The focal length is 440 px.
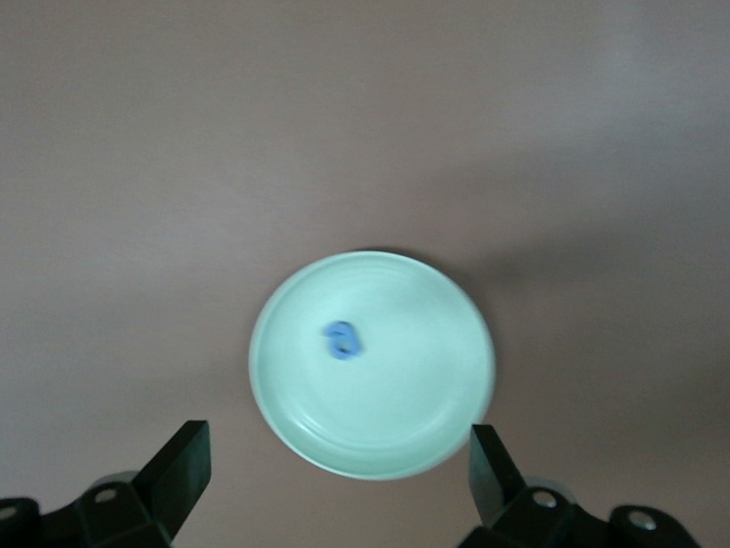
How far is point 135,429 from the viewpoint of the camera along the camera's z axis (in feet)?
1.36

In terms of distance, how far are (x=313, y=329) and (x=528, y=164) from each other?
22.6 centimetres

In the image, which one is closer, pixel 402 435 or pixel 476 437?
pixel 476 437

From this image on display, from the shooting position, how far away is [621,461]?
0.40m

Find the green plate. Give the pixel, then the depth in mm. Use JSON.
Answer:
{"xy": [432, 343], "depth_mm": 382}

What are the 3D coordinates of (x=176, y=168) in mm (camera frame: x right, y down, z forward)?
(-162, -93, 370)

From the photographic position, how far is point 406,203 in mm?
367

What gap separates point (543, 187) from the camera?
0.36 meters

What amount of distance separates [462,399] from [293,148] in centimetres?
25.4

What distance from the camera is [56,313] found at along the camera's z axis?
0.40 meters

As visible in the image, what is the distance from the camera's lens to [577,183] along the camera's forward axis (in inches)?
14.12

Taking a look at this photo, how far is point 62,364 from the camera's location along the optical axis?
1.330ft

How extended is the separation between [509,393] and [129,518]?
0.35m

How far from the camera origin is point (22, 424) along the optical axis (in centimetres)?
41.7

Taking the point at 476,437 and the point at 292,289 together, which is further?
the point at 292,289

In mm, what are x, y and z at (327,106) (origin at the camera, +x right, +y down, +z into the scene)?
(-33, -139, 356)

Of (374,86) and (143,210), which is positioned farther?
(143,210)

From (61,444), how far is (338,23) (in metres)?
0.46
